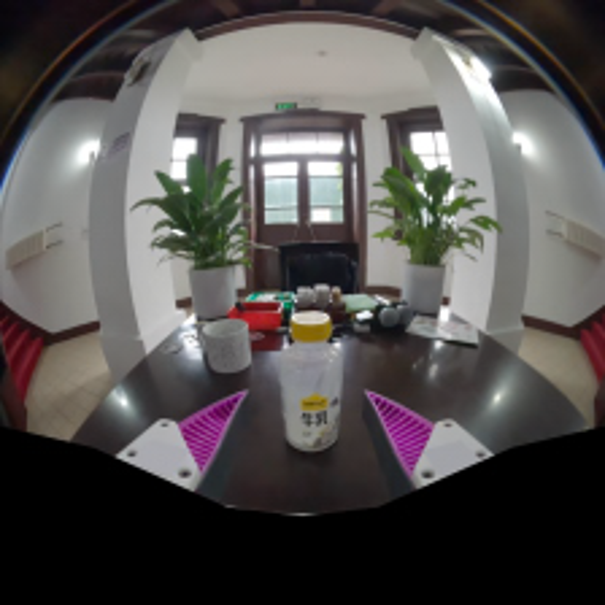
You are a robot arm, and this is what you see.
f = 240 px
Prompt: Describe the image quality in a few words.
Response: Fisheye view, well lit, slightly soft

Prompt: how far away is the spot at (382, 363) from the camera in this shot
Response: 44.2 cm.

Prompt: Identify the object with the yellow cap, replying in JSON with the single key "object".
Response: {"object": "bottle"}

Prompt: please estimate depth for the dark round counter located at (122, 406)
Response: 28.3 cm.

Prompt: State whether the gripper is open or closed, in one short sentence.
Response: The gripper is open.

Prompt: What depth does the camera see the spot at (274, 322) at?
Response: 61.6 cm.

